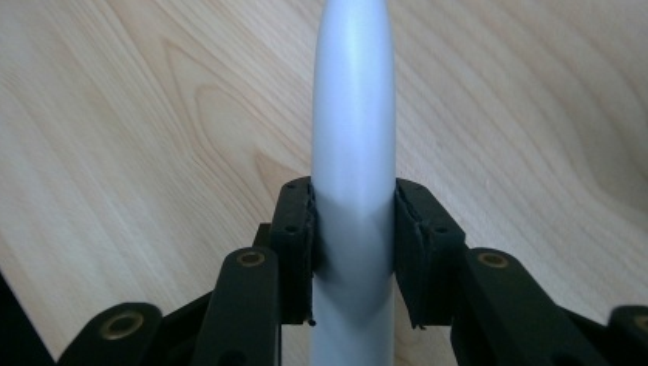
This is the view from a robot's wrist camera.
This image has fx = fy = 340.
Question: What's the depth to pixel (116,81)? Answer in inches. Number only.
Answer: 6.2

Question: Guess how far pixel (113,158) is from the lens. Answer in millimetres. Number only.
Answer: 154

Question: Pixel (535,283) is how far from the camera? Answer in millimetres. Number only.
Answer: 62

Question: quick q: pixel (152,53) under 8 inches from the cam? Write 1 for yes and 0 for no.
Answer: 1

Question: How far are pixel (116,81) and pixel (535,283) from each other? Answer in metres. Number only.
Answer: 0.181

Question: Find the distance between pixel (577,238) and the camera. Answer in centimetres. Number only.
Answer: 12.8

